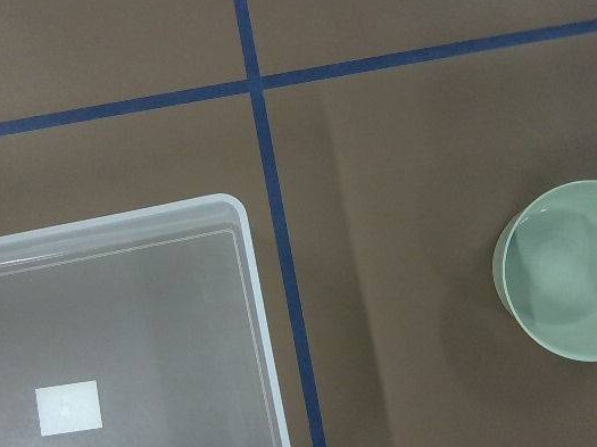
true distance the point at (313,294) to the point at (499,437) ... 175 mm
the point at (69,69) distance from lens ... 392 mm
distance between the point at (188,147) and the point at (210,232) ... 66 mm
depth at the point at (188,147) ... 394 mm
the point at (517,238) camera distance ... 403 mm
